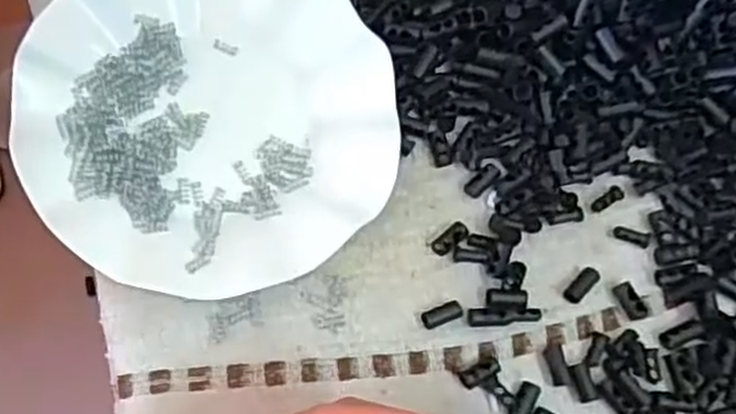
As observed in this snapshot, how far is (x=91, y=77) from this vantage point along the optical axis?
1.225 feet

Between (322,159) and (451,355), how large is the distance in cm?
11.3

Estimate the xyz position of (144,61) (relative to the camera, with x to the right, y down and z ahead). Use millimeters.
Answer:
(-115, -75, 386)

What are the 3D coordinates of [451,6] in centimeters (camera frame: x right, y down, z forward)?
(3.9, -10.1, 40.9)

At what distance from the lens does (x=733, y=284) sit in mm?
406

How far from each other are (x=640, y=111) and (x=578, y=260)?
8.4cm

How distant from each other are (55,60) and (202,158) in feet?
0.291

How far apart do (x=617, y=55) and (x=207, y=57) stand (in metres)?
0.205

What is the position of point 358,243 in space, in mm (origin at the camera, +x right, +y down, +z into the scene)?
(-7, 18, 385)

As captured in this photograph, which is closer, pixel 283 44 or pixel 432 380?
pixel 432 380

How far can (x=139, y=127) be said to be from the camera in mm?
375

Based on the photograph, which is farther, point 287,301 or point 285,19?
point 285,19

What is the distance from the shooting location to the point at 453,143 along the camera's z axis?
0.406 m

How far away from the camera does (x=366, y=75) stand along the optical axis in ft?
1.304

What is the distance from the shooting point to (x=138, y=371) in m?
0.343

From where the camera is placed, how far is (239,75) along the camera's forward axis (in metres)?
0.400

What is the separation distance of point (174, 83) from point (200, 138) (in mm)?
33

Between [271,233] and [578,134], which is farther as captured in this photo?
[578,134]

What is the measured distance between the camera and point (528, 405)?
36.9cm

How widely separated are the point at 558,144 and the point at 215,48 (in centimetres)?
18.1

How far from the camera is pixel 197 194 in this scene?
1.224 ft
